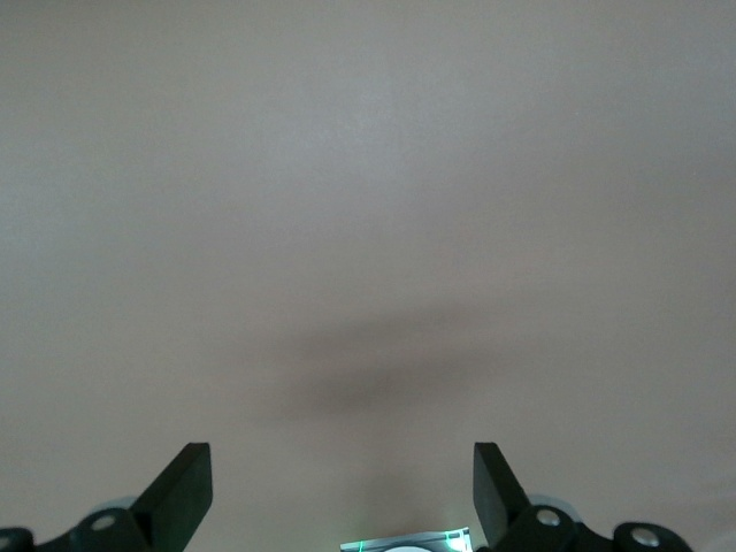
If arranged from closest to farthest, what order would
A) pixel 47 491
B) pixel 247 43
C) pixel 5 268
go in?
pixel 247 43, pixel 5 268, pixel 47 491

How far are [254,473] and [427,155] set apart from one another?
1.666 ft

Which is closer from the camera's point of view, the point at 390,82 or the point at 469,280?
the point at 390,82

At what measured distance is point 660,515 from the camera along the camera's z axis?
2.109 feet

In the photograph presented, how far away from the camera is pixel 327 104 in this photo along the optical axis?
0.559m

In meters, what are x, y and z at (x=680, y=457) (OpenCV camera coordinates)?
(0.438, 0.250, 0.627)

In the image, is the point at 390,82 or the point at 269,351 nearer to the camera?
the point at 390,82

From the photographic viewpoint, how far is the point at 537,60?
0.544 meters

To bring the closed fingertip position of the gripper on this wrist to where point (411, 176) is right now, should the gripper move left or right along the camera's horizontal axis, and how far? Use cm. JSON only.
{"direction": "right", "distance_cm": 6.1}

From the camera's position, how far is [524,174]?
0.567 metres

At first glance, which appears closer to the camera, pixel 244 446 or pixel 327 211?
pixel 327 211

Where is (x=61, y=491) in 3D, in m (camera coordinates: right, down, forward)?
(-0.463, 0.314, 0.660)

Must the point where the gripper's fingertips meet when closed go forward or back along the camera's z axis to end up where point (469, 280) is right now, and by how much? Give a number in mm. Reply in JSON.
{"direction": "forward", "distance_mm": 428}

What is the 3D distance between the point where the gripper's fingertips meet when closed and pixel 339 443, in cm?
50.2

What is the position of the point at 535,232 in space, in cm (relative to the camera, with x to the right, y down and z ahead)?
(21.3, -6.3, 57.9)

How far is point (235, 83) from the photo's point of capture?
1.827 feet

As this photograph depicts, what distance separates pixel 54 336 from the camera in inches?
24.38

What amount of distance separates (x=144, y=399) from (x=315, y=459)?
0.851ft

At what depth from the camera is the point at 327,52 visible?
548 millimetres

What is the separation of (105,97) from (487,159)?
0.493 metres

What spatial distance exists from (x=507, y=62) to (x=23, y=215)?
2.169 feet

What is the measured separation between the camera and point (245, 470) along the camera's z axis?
0.646 meters

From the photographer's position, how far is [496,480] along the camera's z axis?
0.404ft

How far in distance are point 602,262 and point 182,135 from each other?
571 mm

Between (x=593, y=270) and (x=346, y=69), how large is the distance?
411 mm

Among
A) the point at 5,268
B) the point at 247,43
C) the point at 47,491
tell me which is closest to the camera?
the point at 247,43

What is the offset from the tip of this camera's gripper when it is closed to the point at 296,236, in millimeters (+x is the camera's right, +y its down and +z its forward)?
(-89, -121, 424)
